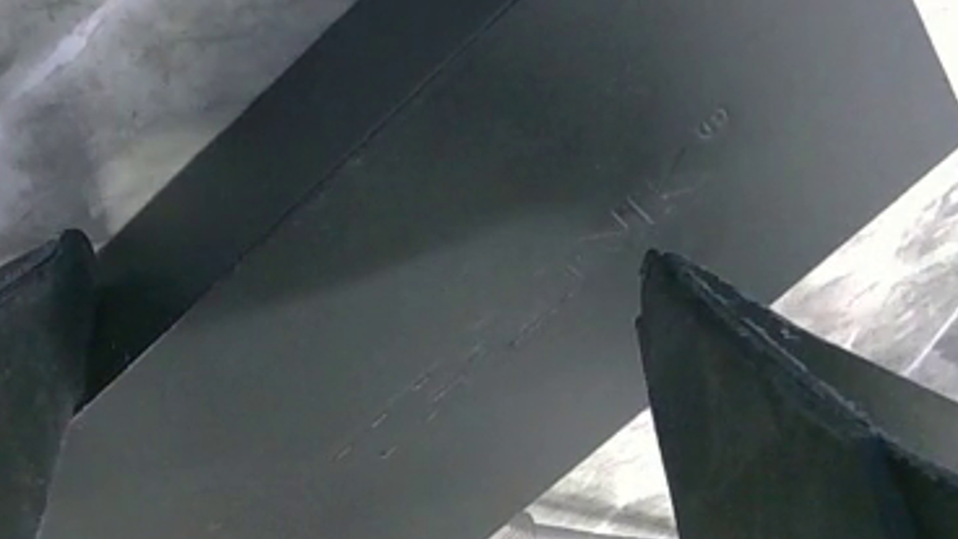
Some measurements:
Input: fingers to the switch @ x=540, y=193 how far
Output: That's about 2.8 cm.
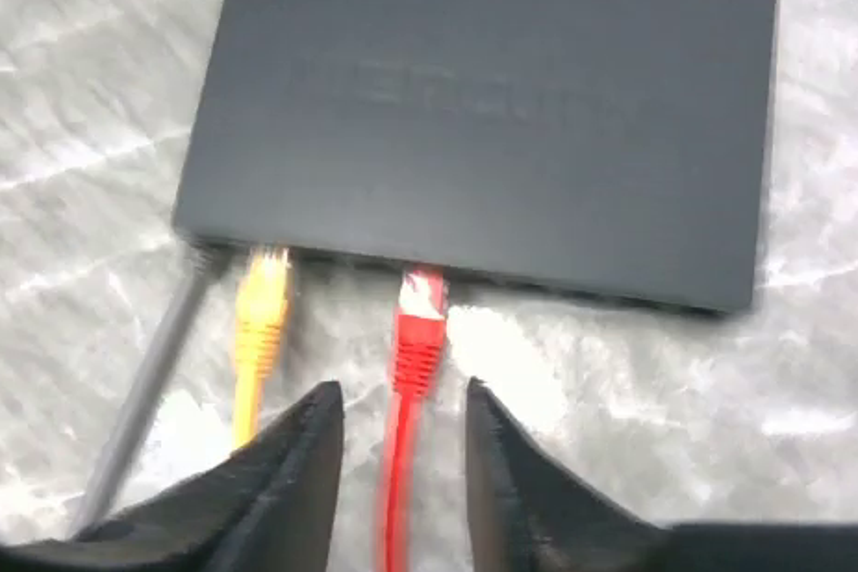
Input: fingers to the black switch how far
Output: That's about 10.1 cm.
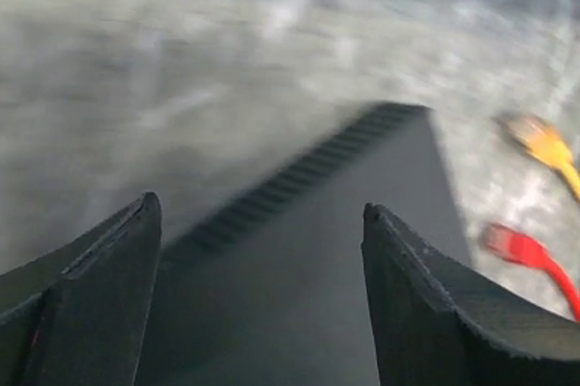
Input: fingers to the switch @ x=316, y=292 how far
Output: That's about 4.1 cm.
